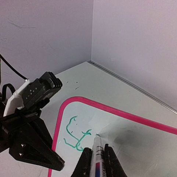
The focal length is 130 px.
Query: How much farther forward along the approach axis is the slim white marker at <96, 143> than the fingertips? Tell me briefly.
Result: Close to 0.9cm.
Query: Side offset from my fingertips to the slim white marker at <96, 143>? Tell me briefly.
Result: Estimate: 0.3cm to the left.
